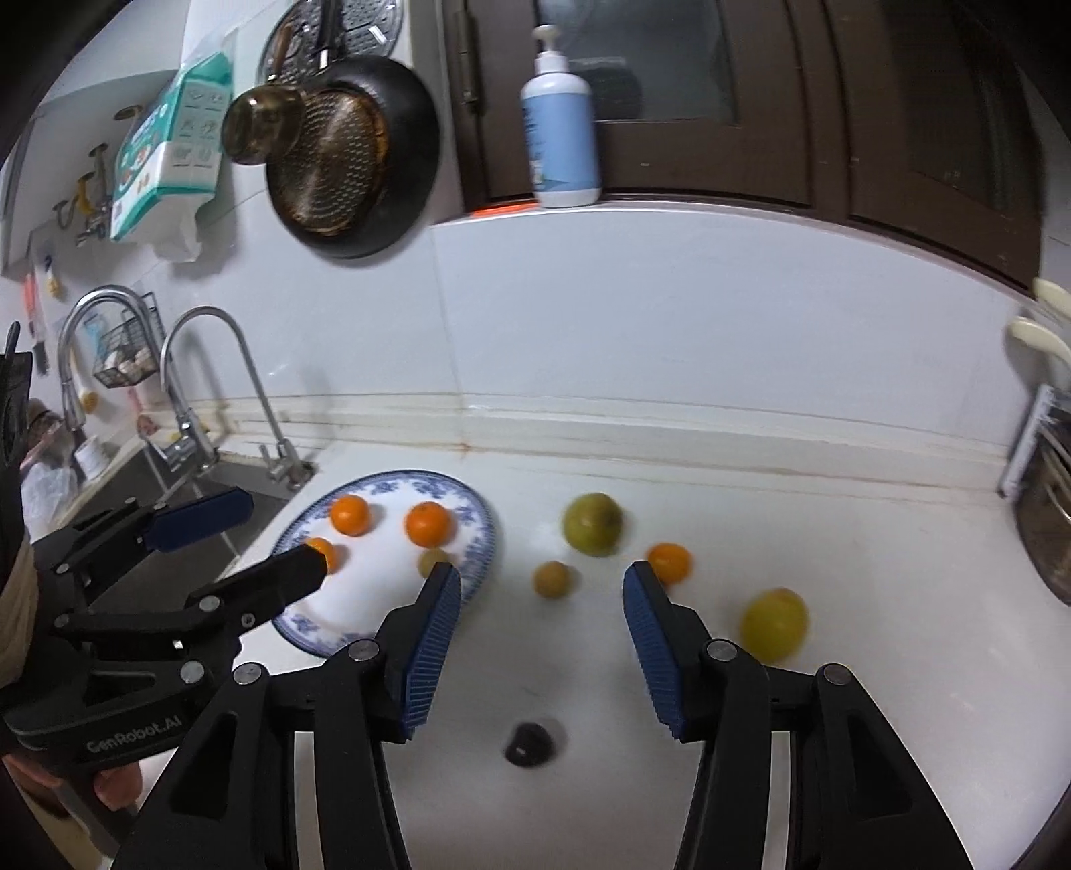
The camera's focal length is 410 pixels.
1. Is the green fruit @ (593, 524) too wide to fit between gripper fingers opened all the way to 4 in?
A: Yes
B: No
B
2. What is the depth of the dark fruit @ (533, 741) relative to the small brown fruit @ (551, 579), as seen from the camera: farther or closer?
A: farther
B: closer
B
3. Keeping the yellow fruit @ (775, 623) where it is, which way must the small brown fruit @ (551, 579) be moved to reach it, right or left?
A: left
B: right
B
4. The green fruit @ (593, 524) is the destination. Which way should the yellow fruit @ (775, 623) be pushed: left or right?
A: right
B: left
B
